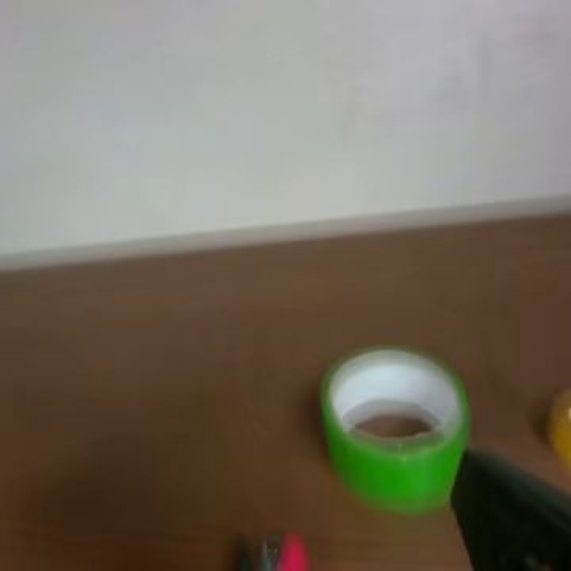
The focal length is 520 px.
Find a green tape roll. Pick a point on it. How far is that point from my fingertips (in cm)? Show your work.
Where the fingertips would meet: pixel (210, 473), depth ~ 9.5 cm
Green tape roll: pixel (386, 381), depth ~ 37.7 cm
Forward = object depth - fingertip depth = 37.7 - 9.5 = 28.2 cm
Right of the fingertips ~ 12.9 cm
Down from the fingertips ~ 3.7 cm
Straight-line distance = sqrt(forward**2 + right**2 + down**2) = sqrt(28.2**2 + 12.9**2 + 3.7**2) = 31.2 cm
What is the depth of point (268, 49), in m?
0.54
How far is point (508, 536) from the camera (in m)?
0.08
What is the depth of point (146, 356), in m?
0.49
